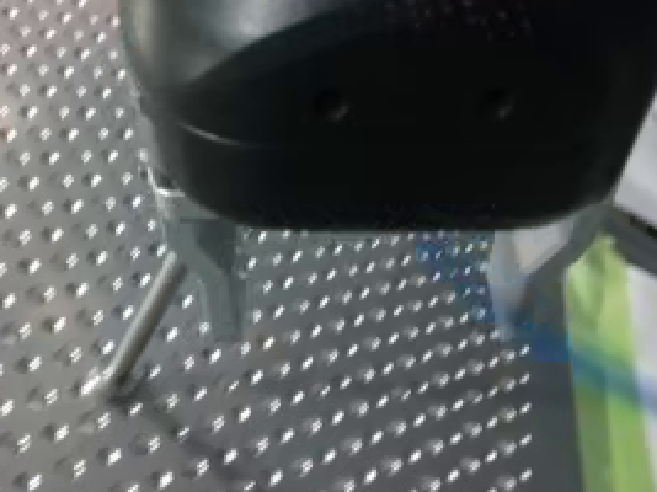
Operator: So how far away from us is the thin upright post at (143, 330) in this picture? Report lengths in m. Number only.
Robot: 0.255
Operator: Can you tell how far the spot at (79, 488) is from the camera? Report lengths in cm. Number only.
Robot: 24.7
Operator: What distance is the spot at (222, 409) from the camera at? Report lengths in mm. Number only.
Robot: 294
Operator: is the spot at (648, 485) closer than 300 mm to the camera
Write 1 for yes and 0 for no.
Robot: 0
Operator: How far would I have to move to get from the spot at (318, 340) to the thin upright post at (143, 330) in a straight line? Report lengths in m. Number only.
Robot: 0.107
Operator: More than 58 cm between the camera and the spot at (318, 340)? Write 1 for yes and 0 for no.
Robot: 0
